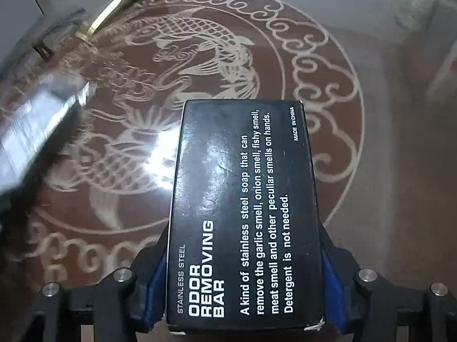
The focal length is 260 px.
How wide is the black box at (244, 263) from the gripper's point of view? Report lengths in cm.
5.7cm

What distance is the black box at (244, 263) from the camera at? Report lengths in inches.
3.4in

